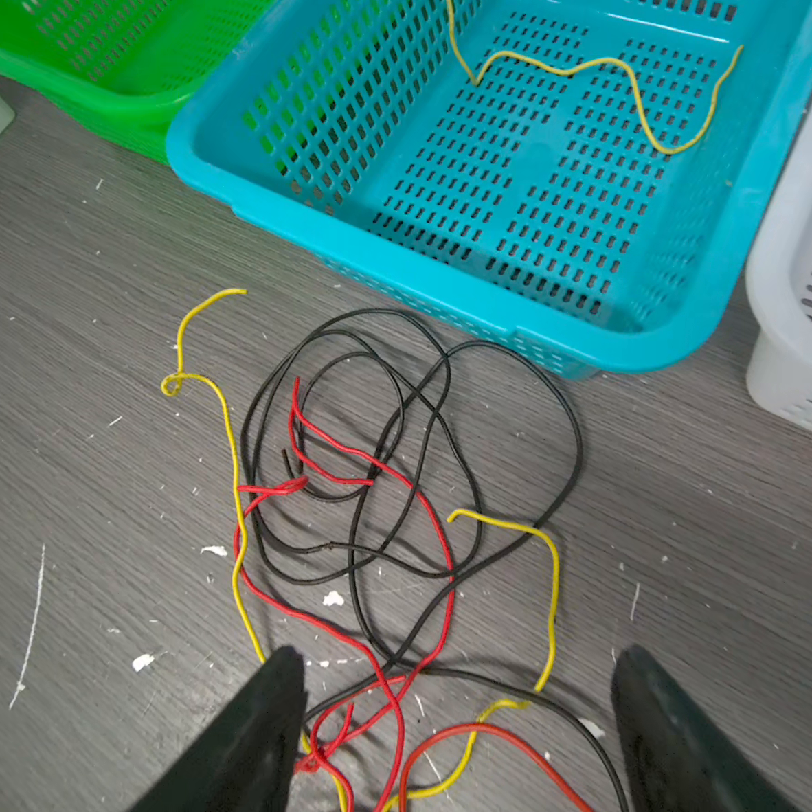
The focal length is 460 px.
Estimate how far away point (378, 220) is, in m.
0.315
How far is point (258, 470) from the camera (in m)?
0.270
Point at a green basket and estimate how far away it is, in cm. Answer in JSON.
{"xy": [117, 51], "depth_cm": 38.9}
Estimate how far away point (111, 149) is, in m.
0.379
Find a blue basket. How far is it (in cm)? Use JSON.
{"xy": [498, 200], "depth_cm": 31.0}
